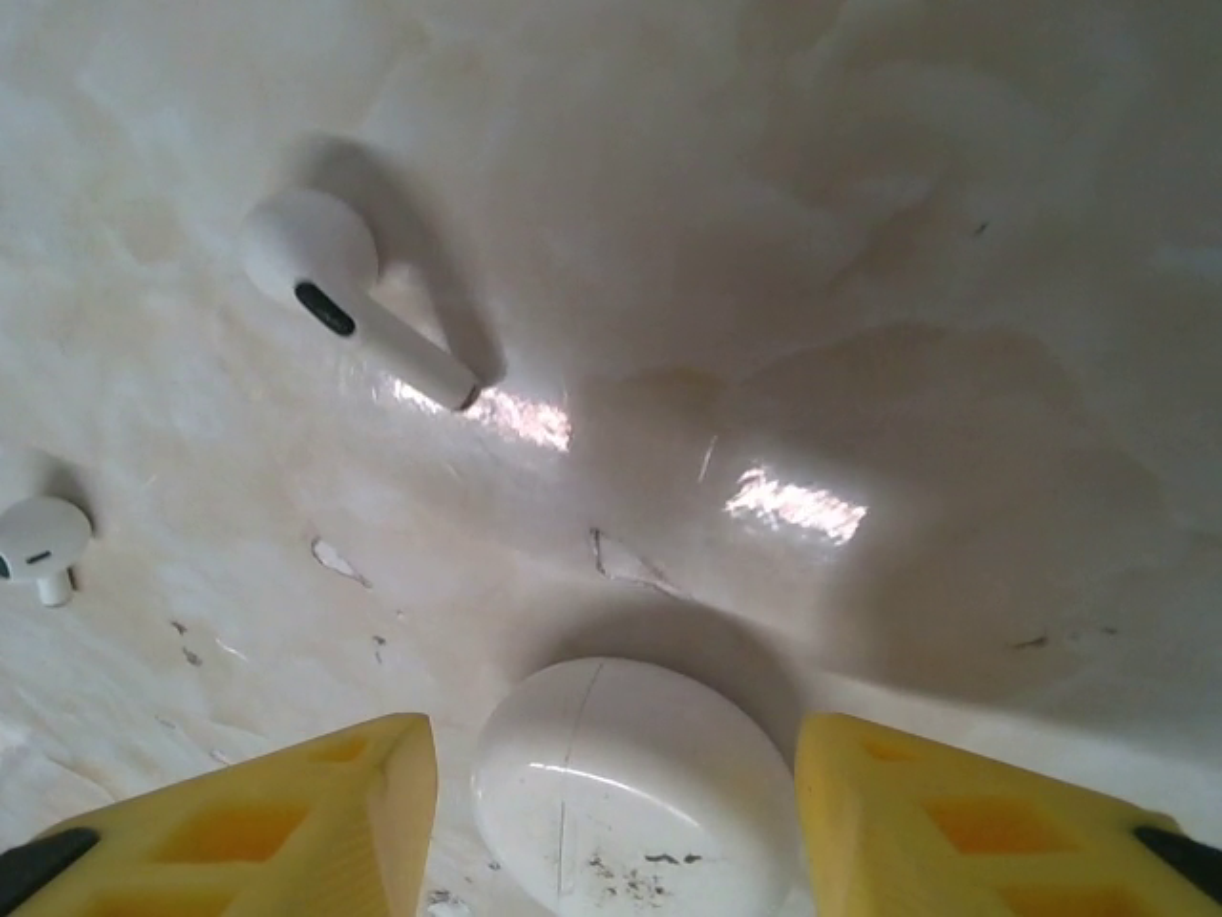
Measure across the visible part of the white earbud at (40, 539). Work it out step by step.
True span ≈ 1.5 cm
Edges: (27, 581), (54, 499)
Span in pixels = √((54 - 27)² + (581 - 499)²) = 86 px
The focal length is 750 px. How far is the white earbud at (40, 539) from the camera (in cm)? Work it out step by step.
Distance from the camera = focal length · true span / span in pixels = 750 · 1.5 / 86 = 13.1 cm
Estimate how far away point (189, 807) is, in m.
0.068
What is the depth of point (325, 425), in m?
0.111
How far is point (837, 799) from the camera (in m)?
0.077
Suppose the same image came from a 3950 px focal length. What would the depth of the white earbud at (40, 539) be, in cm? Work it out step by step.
Distance from the camera = focal length · true span / span in pixels = 3950 · 1.5 / 86 = 68.9 cm
